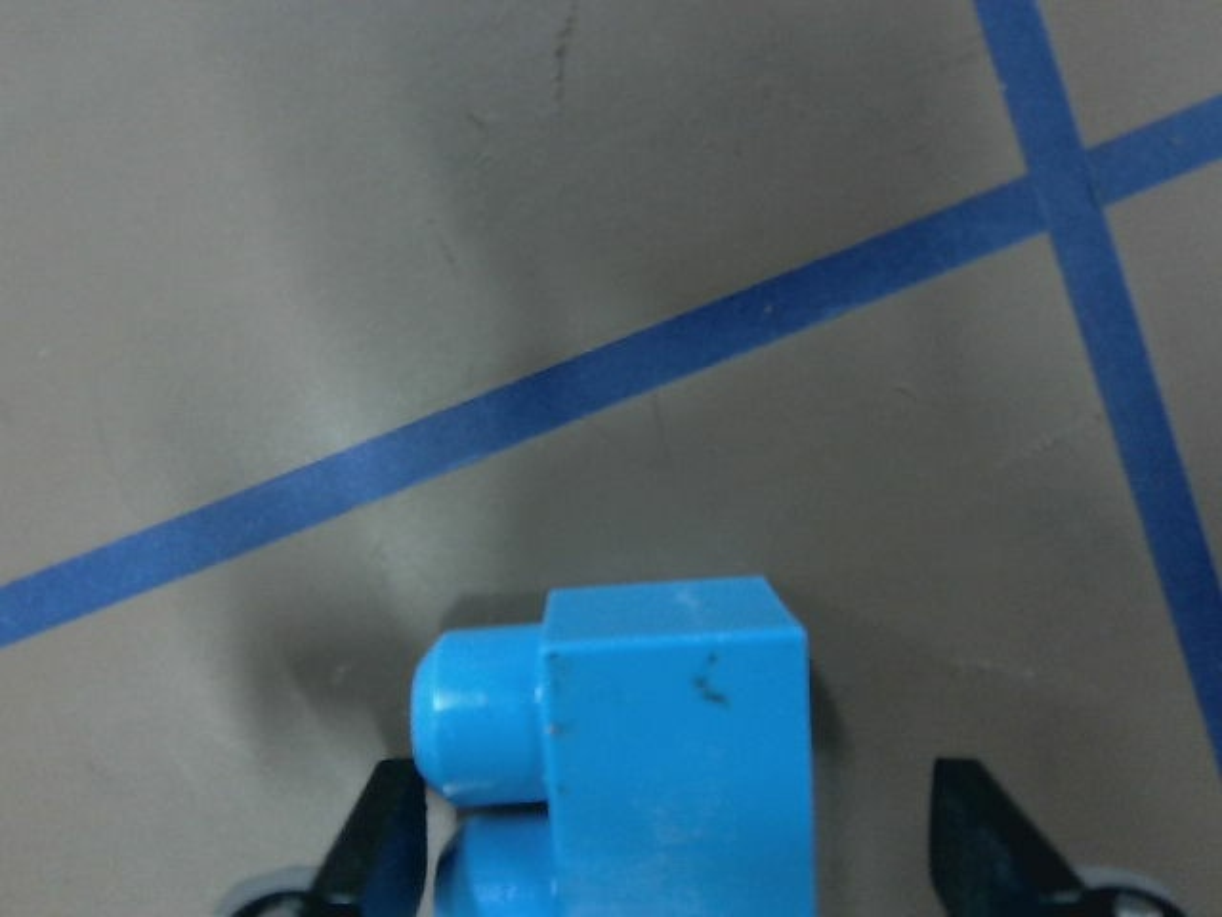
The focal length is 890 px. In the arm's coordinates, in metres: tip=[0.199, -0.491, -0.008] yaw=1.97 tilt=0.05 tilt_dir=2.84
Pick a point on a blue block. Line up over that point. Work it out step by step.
Blue block: at (655, 702)
Where the gripper would land: (684, 779)
Gap right in the image: about -0.006 m
Gap up in the image: about 0.026 m
Image right, in the arm's axes = (cos(yaw), sin(yaw)) = (cos(1.97), sin(1.97)) = (-0.389, 0.921)
Image up, in the arm's axes = (-sin(yaw), cos(yaw)) = (-0.921, -0.389)
Move = gap right * image right + gap up * image up = -0.006 * (-0.389, 0.921) + 0.026 * (-0.921, -0.389) = (-0.022, -0.016) m
Goal = tip + move = (0.199, -0.491) + (-0.022, -0.016) = (0.177, -0.507) m
Length of the move = sqrt((-0.022)^2 + (-0.016)^2) = 0.027 m
Already lined up (within 0.02 m)? 0.027 >= 0.02, so no
